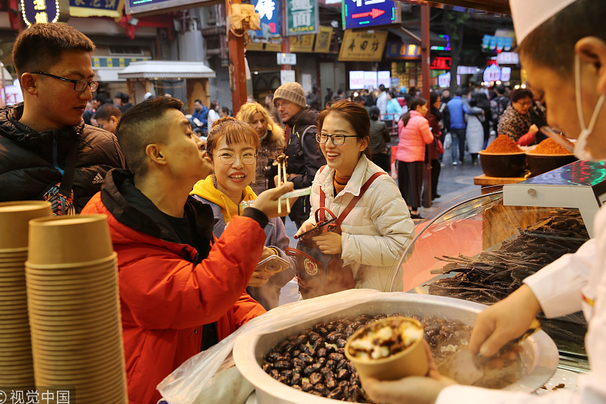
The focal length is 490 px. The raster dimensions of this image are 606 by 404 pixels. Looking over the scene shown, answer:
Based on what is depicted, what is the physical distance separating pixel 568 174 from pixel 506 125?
4.73m

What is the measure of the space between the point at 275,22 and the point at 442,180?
5803 millimetres

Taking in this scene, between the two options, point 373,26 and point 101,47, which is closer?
point 373,26

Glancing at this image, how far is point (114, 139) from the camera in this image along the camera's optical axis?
2.59 meters

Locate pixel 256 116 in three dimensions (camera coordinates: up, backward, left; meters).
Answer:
(0.80, -4.63, 0.44)

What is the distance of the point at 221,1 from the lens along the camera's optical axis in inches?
220

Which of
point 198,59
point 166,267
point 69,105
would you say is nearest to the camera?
point 166,267

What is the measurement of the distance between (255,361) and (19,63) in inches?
69.6

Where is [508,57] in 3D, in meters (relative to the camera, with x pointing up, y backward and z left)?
(8.47, -28.89, -12.02)

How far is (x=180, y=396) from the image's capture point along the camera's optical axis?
131cm

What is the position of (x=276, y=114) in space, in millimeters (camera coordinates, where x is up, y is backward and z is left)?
(1639, -9263, 497)

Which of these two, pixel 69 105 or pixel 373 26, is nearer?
pixel 69 105

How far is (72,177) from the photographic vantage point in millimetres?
2247

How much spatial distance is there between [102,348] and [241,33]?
15.1 feet

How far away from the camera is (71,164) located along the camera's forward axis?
225 cm

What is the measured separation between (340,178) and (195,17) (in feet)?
49.5

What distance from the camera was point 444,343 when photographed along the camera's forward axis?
1.47 meters

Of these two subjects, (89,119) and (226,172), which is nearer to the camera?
(226,172)

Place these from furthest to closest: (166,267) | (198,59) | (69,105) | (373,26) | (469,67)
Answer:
(469,67) > (198,59) > (373,26) > (69,105) > (166,267)

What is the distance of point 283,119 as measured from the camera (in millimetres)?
5182

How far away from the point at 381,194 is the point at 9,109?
6.20 feet

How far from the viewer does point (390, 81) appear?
23478 mm

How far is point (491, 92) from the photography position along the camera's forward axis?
1832 cm
